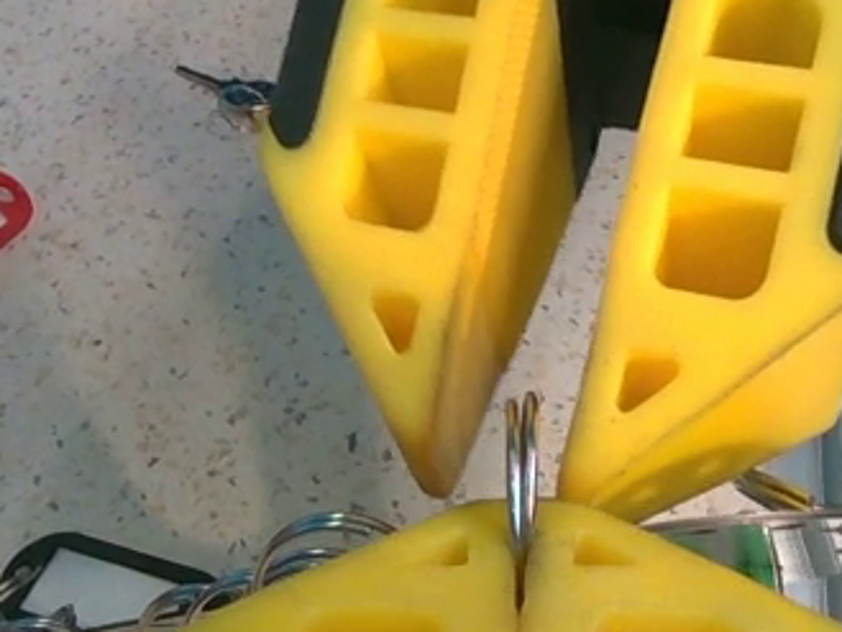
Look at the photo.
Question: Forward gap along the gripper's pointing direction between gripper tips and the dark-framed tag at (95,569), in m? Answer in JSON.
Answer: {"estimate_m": 0.081}

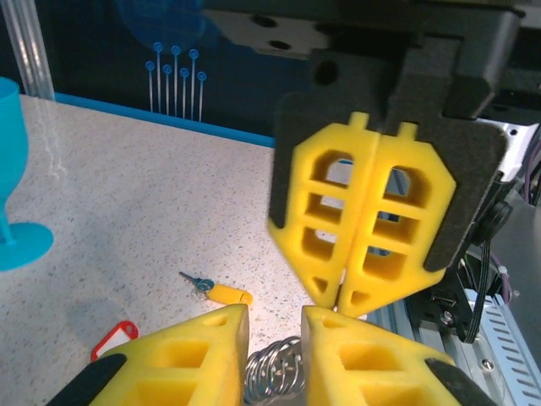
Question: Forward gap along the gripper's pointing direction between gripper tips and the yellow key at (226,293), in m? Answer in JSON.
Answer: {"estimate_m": 0.188}

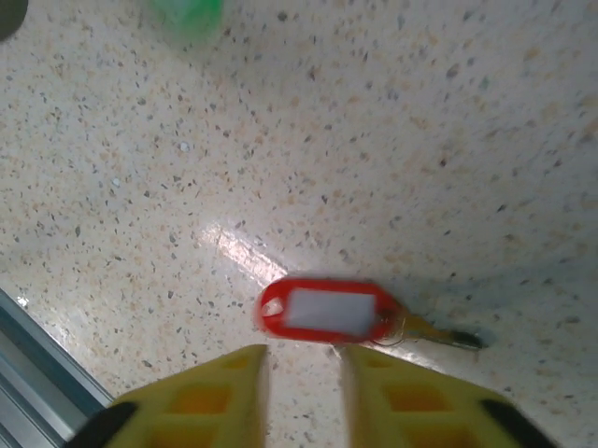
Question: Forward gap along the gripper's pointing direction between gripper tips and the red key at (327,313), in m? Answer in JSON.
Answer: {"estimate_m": 0.031}

